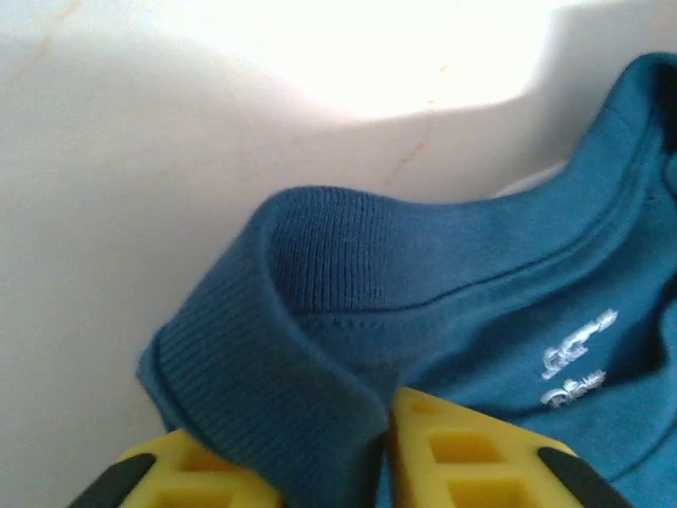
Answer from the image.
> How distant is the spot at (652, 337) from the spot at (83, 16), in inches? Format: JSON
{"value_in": 6.4}
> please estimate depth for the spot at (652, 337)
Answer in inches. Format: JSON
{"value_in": 4.8}
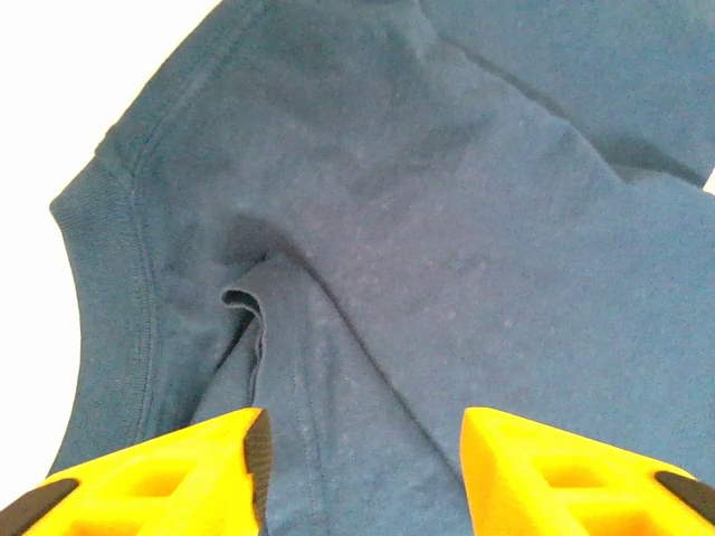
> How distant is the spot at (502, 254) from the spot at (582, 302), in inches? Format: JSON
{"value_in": 2.1}
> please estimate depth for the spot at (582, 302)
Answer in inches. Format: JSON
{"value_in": 8.6}
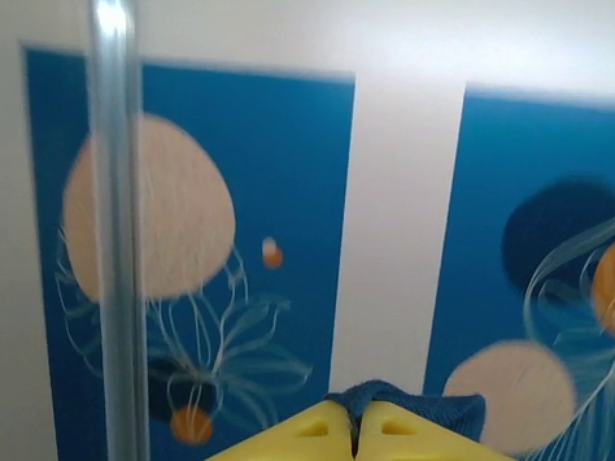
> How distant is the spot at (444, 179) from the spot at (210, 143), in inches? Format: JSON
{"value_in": 10.9}
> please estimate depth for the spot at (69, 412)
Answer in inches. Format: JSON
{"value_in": 23.5}
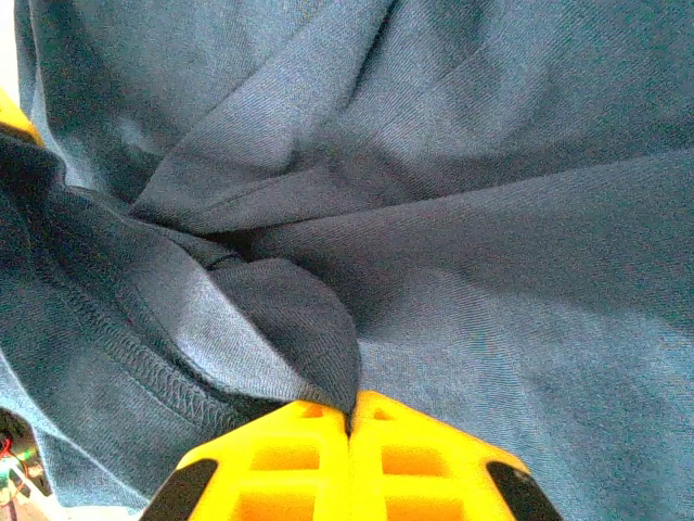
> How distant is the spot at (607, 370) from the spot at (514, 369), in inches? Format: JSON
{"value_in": 1.0}
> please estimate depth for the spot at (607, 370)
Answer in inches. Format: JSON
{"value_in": 4.6}
